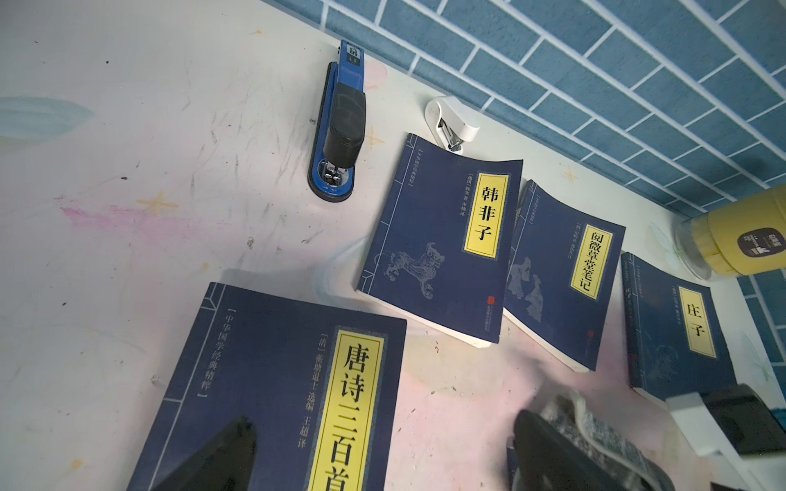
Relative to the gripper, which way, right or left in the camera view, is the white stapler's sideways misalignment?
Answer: right
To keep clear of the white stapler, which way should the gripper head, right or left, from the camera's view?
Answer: left
